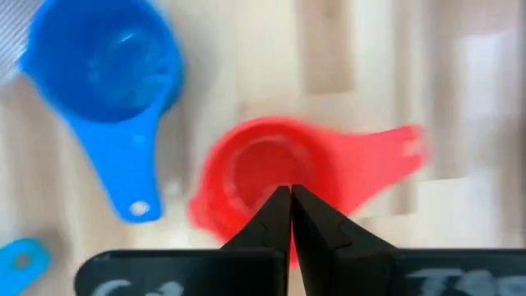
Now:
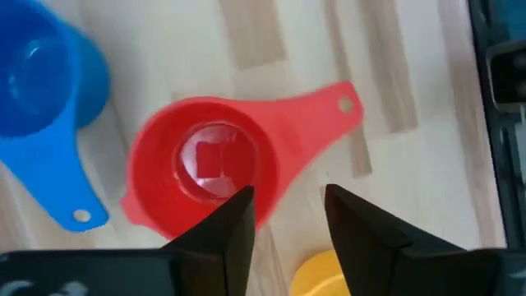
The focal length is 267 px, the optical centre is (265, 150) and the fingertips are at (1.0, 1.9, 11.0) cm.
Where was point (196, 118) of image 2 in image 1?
[265, 135]
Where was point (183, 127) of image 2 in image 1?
[250, 141]
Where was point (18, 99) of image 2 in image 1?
[99, 86]
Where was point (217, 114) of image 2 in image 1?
[286, 134]
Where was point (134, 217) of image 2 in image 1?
[200, 219]
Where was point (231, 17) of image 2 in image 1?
[308, 41]
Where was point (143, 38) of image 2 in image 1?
[224, 44]
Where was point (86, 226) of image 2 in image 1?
[141, 219]
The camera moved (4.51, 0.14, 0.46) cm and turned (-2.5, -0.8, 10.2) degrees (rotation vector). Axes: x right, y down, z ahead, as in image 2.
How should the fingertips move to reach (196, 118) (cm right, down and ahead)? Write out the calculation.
In image 1: (265, 135)
Lens distortion: small
Corrected for the turn = (265, 135) rotated by (2.5, 0.8, -10.2) degrees = (265, 123)
Parallax in x = 265 - 196 = 69 px
Pixels from centre = 265 - 265 = 0 px
Depth = (focal length × move right - pixels from centre × move ahead) / parallax = (267 × 4.51 - 0 × 0.46) / 69 = (1204.17 - 0) / 69 = 1204.17 / 69 = 17.5 cm
Right of the camera = (x - centre x) × depth / focal length = (196 - 265) × 17.5 / 267 = -4.5 cm
Down from the camera = (y - centre y) × depth / focal length = (118 - 150) × 17.5 / 267 = -2.1 cm
Offset = (right, down, depth) - fingertips = (-4.5, -2.1, 17.5) - (1.0, 1.9, 11.0) = (-5.5, -4.0, 6.5) cm
Between the fingers? no
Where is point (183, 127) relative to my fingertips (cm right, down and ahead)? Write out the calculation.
In image 1: (250, 141)
Lens distortion: small
Corrected for the turn = (250, 141) rotated by (2.5, 0.8, -10.2) degrees = (251, 132)
Parallax in x = 251 - 183 = 68 px
Pixels from centre = 251 - 265 = -14 px
Depth = (focal length × move right - pixels from centre × move ahead) / parallax = (267 × 4.51 - (-14) × 0.46) / 68 = (1204.17 - (-6.44)) / 68 = 1210.61 / 68 = 17.8 cm
Right of the camera = (x - centre x) × depth / focal length = (183 - 265) × 17.8 / 267 = -5.5 cm
Down from the camera = (y - centre y) × depth / focal length = (127 - 150) × 17.8 / 267 = -1.5 cm
Offset = (right, down, depth) - fingertips = (-5.5, -1.5, 17.8) - (1.0, 1.9, 11.0) = (-6.5, -3.4, 6.8) cm
Between the fingers? no
